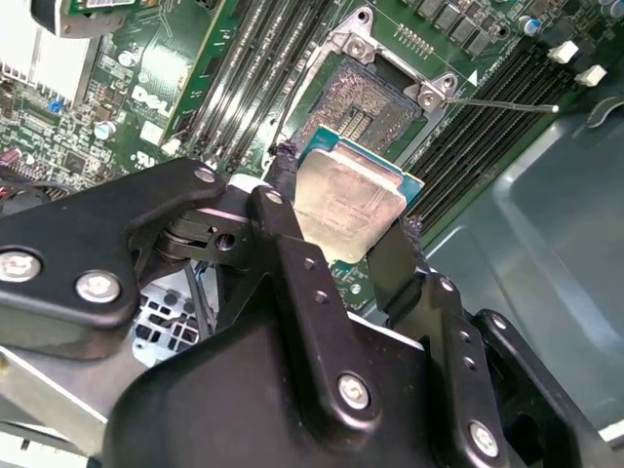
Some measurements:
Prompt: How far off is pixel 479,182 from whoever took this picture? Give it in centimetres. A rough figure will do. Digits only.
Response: 23

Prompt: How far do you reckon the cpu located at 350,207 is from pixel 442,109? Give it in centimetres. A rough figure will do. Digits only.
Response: 10

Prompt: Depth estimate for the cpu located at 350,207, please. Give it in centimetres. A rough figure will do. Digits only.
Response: 15

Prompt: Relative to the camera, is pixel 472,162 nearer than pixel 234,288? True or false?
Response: False.

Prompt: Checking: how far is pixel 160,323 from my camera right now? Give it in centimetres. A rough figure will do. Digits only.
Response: 30

